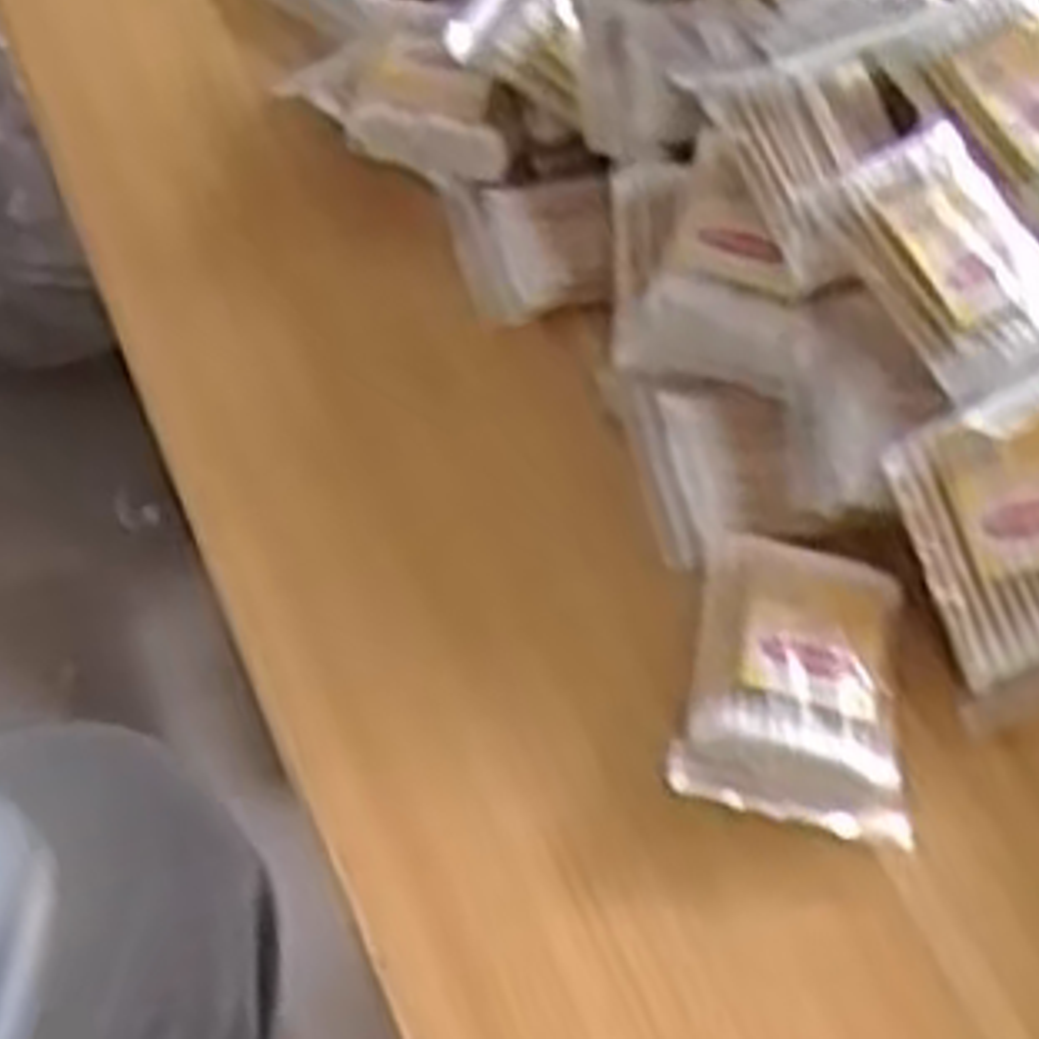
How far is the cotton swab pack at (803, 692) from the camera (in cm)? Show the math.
Opposite edges: (785, 543), (785, 821)
True span: about 7.9 cm
Span in the image = 821 - 543 = 278 px
Focal length: about 1910 px
Distance from the camera = focal length * true span / span in the image = 1910 * 7.9 / 278 = 54.3 cm
